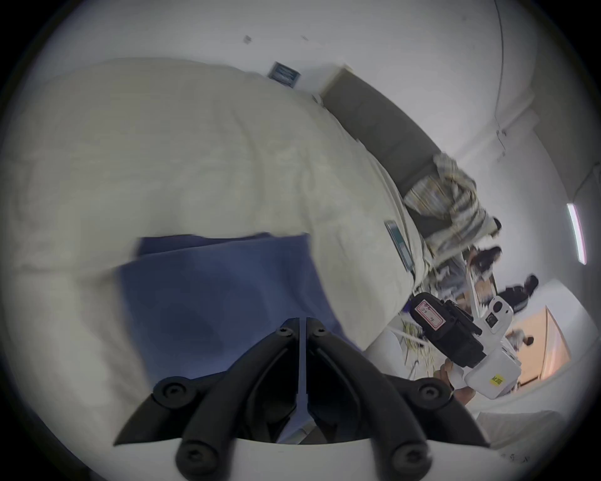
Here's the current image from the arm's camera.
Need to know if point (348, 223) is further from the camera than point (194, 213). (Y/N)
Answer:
Y.
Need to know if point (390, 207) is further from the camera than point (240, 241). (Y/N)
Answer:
Y.
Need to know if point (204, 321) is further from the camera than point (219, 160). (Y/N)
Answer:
N.
